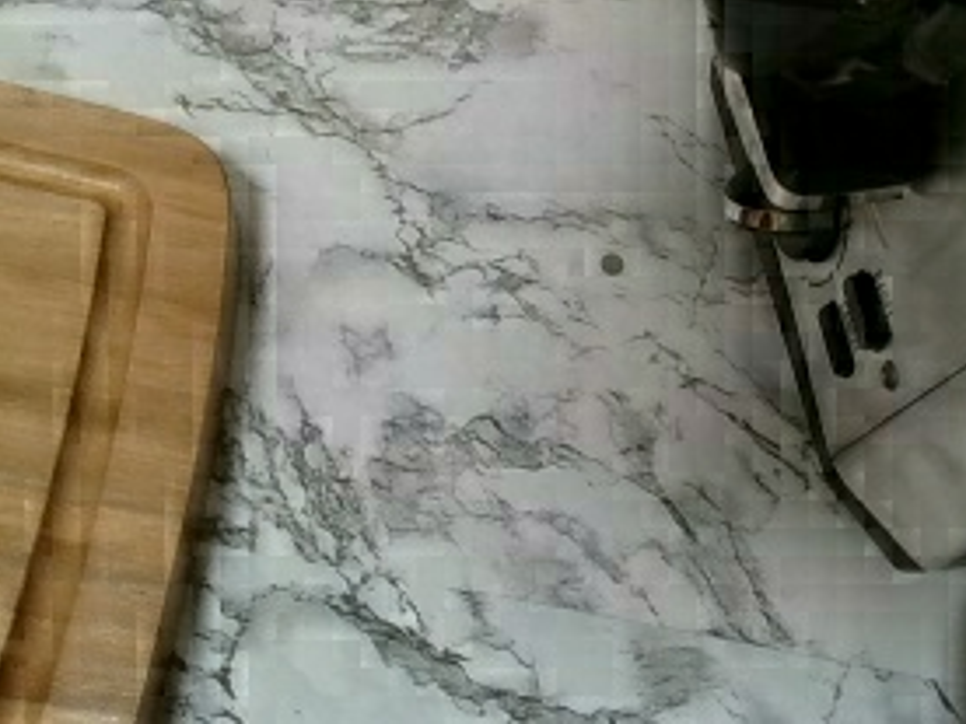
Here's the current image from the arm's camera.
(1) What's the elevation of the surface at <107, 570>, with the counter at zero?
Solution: 1.9cm.
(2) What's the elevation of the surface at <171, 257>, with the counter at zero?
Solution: 2.0cm.
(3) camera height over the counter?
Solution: 24.5cm.
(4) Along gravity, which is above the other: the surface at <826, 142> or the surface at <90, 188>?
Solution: The surface at <826, 142>.
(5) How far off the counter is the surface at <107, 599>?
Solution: 1.9cm.
